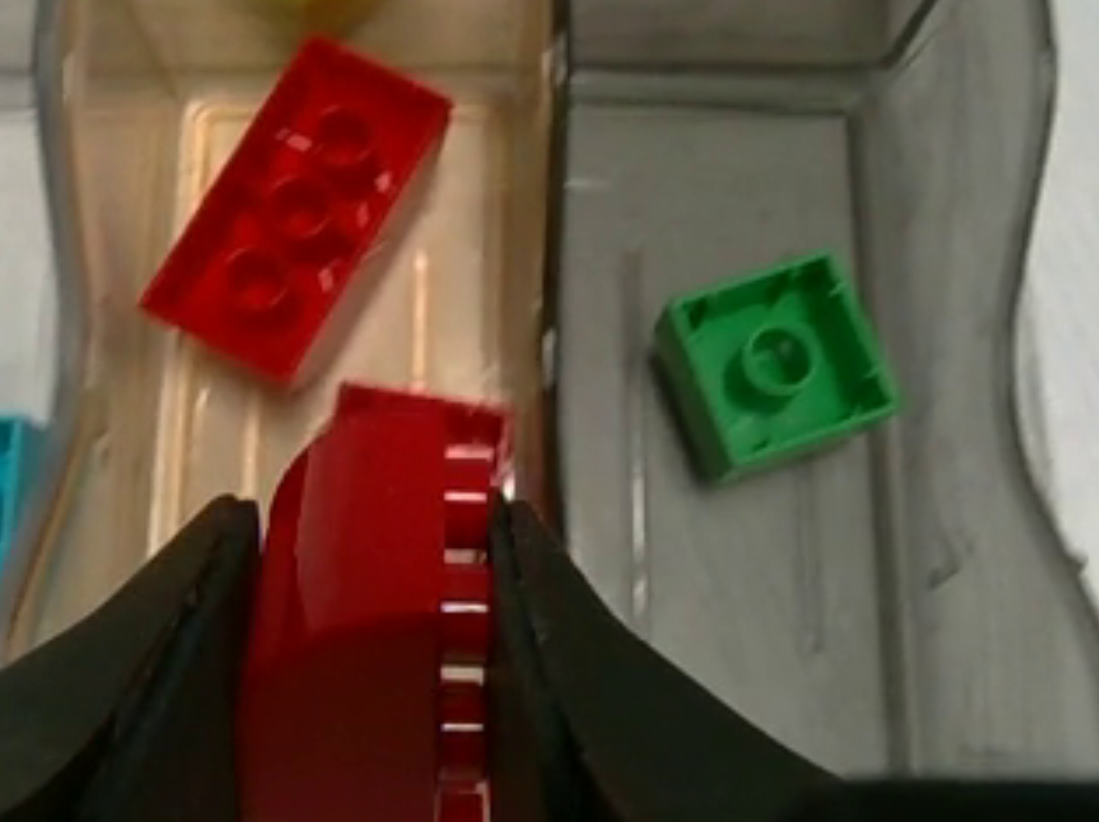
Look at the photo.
Operator: Suppose the red lego at (278,239) is pushed on its left side, camera view. Does it slide toward the green brick at (768,358)?
Options: no | yes
Robot: yes
Operator: Pushing it away from the image centre, which direction does the green brick at (768,358) go: right or left?
Options: left | right
Robot: right
Operator: Pushed sideways the short way to the frame's border, which border does the tray at (806,71) hit, right or left?
Options: left | right
Robot: right
Operator: To look directly at the tray at (806,71), should a person facing the camera head-on turn right or left?
Options: left | right
Robot: left
